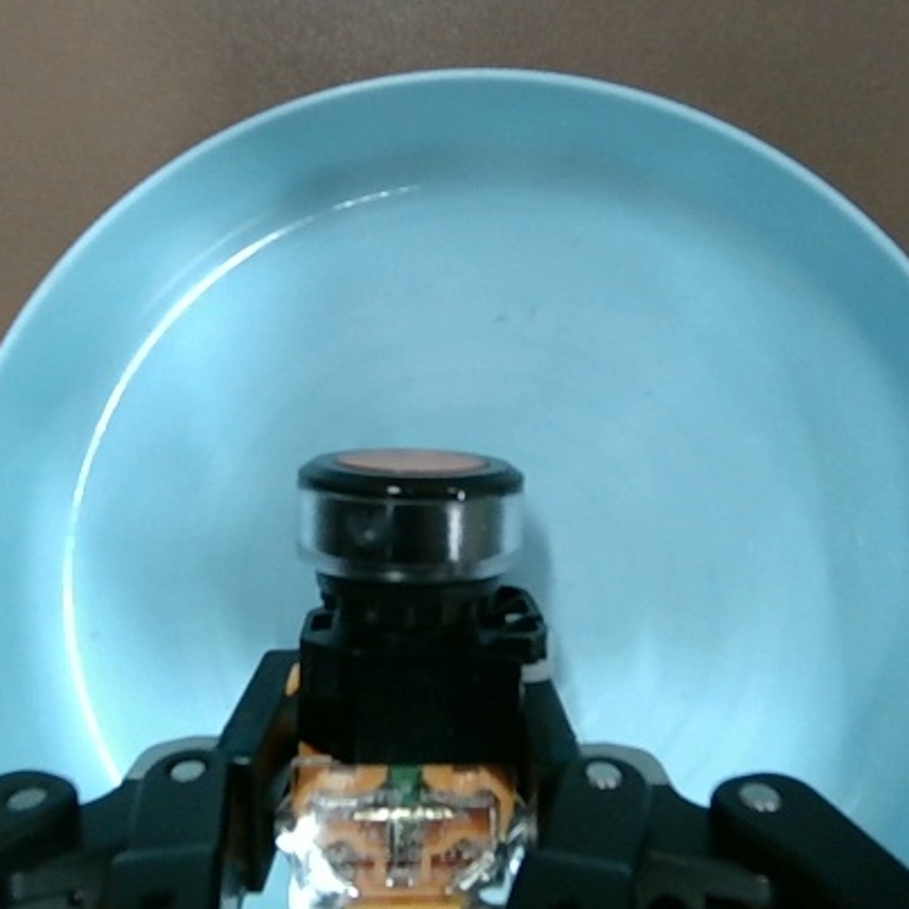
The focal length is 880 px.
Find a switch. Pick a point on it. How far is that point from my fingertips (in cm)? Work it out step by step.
Where the fingertips would meet: pixel (405, 732), depth ≈ 16.4 cm
Switch: pixel (409, 576), depth ≈ 12.4 cm
Ahead = object depth − fingertip depth = 12.4 − 16.4 = -4.0 cm
Right of the fingertips ≈ 0.3 cm
Down from the fingertips ≈ -3.8 cm
Distance = √(ahead² + right² + down²) = √((-4.0)² + 0.3² + (-3.8)²) = 5.5 cm
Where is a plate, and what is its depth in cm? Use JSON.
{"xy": [747, 371], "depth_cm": 15.5}
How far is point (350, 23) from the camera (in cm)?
16.2
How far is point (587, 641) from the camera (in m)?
0.159
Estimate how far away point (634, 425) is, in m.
0.157
